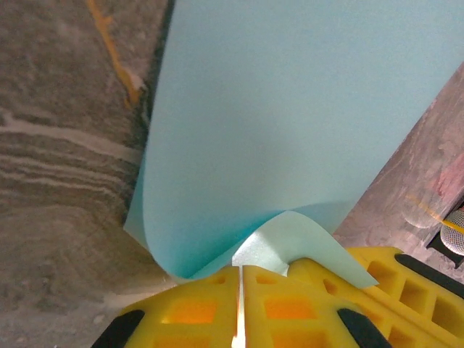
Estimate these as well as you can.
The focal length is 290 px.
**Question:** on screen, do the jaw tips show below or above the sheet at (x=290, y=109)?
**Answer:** Below.

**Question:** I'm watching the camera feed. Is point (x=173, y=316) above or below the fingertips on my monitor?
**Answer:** Below.

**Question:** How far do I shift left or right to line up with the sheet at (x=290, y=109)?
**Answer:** 0.011 m right.

